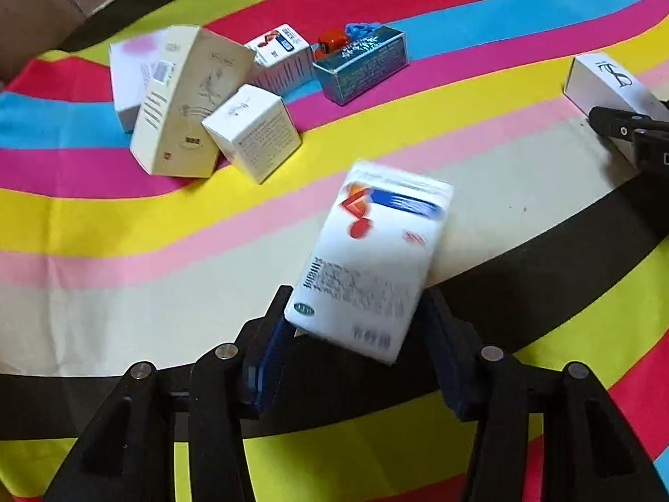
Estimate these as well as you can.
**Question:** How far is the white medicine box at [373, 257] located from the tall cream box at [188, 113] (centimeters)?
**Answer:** 14.9

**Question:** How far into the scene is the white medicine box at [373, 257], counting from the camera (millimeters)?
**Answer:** 104

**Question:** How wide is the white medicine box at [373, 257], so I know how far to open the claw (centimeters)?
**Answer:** 4.1

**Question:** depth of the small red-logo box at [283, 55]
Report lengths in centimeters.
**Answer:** 20.3

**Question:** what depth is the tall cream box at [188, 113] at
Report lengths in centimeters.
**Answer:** 16.5

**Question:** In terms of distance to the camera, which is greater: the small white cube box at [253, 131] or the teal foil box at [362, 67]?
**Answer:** teal foil box

